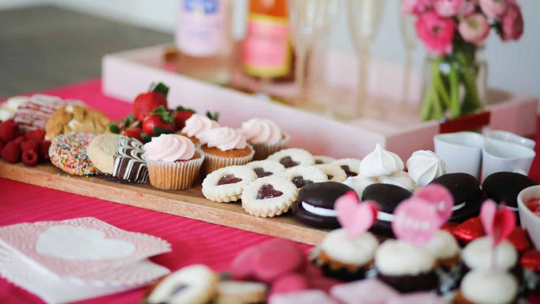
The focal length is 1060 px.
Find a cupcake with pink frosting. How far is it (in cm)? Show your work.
Location: (173, 161)
Opposite edges: (143, 146), (198, 175)
Apparent size = sqrt((198 - 143)^2 + (175 - 146)^2) = 62 px
Real size: about 5.7 cm
Depth = focal length * real size / apparent size = 1060 * 5.7 / 62 = 97.5 cm
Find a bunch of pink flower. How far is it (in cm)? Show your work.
Location: (463, 11)
Opposite edges: (403, 12), (519, 10)
Apparent size = sqrt((519 - 403)^2 + (12 - 10)^2) = 116 px
Real size: about 12.6 cm
Depth = focal length * real size / apparent size = 1060 * 12.6 / 116 = 115.1 cm
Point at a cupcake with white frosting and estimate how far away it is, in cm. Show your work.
Location: (346, 254)
Opposite edges: (312, 258), (375, 250)
Apparent size = sqrt((375 - 312)^2 + (258 - 250)^2) = 64 px
Real size: about 4.9 cm
Depth = focal length * real size / apparent size = 1060 * 4.9 / 64 = 81.2 cm
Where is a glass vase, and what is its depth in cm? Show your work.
Location: (454, 83)
Opposite edges: (428, 120), (480, 47)
Apparent size = sqrt((480 - 428)^2 + (120 - 47)^2) = 90 px
Real size: about 10.0 cm
Depth = focal length * real size / apparent size = 1060 * 10.0 / 90 = 117.8 cm
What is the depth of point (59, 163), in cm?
100.9
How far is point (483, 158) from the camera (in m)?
0.99
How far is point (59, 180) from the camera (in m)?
1.00
